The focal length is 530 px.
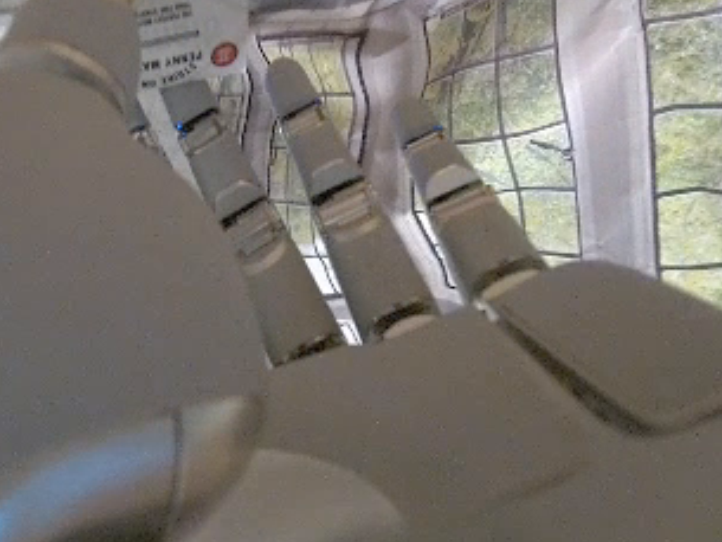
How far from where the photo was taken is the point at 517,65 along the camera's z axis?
520mm

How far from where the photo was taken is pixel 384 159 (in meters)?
0.66

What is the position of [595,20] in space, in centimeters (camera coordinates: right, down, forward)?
(18.5, -19.2, 47.3)

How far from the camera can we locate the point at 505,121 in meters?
0.54

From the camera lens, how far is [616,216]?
0.55 meters

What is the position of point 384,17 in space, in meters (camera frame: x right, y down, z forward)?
(0.025, -0.284, 0.642)

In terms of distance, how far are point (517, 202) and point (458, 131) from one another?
0.10 metres

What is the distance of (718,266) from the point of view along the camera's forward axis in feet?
1.75

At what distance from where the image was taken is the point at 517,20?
1.686 ft

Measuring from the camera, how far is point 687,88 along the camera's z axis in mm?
474

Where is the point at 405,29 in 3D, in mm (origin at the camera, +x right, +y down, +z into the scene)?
(48, -263, 631)

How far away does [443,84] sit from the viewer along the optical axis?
0.58 metres

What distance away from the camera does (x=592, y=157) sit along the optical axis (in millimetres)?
537
